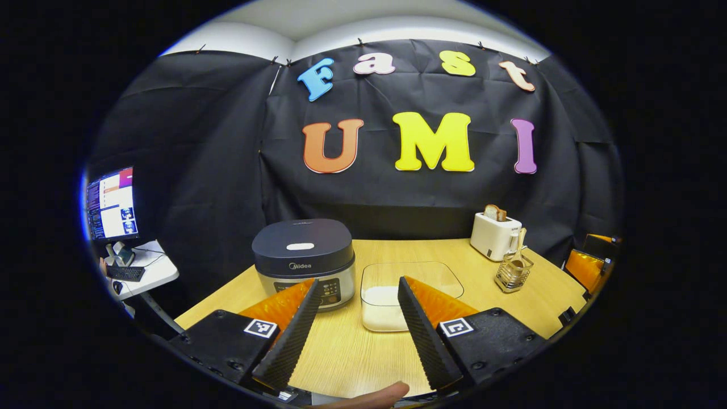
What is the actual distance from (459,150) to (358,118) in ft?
1.59

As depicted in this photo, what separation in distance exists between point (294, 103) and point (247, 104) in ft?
0.97

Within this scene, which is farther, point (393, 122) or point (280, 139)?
point (280, 139)

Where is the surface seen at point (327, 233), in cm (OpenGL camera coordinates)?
(-7.5, -6.4, -37.9)

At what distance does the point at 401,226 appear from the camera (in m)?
0.77

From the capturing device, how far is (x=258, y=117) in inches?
31.87

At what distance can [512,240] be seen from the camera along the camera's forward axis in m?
0.43

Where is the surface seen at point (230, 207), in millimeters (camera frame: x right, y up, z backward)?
(-687, -3, -760)

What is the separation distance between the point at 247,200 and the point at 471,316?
3.397 feet

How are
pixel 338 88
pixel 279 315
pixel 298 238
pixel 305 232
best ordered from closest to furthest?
1. pixel 279 315
2. pixel 298 238
3. pixel 305 232
4. pixel 338 88

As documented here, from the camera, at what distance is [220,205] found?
0.71m

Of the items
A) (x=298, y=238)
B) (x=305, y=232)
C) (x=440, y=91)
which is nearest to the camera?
(x=298, y=238)

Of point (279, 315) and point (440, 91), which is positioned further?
point (440, 91)

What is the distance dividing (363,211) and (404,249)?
25.3cm

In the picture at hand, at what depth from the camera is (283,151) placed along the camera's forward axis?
843 mm

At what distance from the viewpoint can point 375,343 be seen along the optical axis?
0.24 meters

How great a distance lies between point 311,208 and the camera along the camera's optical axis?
2.742ft

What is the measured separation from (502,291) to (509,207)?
0.45m

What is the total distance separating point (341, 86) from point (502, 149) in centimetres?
85.7

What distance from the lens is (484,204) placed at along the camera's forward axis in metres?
0.63

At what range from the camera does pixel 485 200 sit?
62.7 centimetres

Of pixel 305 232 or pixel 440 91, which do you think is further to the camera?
pixel 440 91

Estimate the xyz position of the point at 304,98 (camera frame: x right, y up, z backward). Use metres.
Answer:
(-0.329, 0.708, -0.823)
